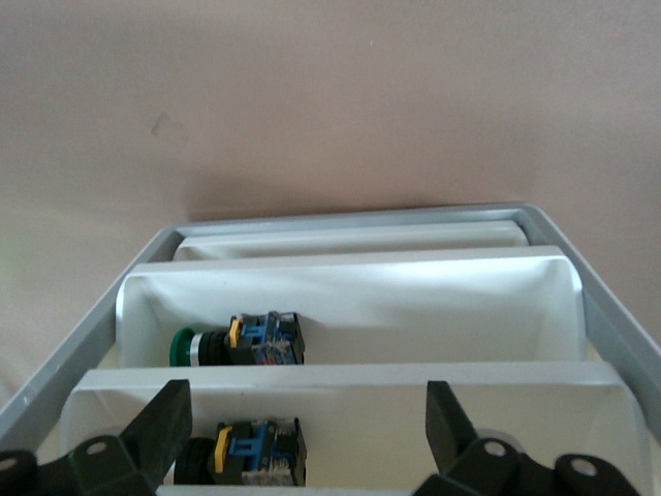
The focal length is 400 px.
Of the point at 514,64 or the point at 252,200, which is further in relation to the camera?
the point at 252,200

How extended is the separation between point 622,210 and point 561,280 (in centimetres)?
12.5

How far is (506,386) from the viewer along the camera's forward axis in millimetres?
167

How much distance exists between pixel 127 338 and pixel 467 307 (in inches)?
7.85

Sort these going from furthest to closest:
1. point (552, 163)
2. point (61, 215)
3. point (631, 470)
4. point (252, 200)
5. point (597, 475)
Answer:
1. point (61, 215)
2. point (252, 200)
3. point (552, 163)
4. point (631, 470)
5. point (597, 475)

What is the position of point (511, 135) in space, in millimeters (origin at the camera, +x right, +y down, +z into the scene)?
(119, -78, 266)

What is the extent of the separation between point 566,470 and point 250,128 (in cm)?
25.7

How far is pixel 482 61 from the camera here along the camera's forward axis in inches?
9.57

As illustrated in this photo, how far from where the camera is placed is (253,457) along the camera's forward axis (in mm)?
190

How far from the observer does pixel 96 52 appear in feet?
0.853

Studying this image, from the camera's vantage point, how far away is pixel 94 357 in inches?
8.33

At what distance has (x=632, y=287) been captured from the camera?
12.66 inches

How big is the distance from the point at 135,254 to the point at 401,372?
0.890 ft

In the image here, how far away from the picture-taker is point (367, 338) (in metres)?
0.255

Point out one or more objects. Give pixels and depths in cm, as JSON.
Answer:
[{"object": "green-capped button", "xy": [232, 344], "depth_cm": 23.4}]

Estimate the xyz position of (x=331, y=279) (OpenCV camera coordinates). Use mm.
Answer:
(-2, 16, 231)

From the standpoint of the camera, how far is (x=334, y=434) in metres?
0.198

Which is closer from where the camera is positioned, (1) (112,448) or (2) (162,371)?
(1) (112,448)
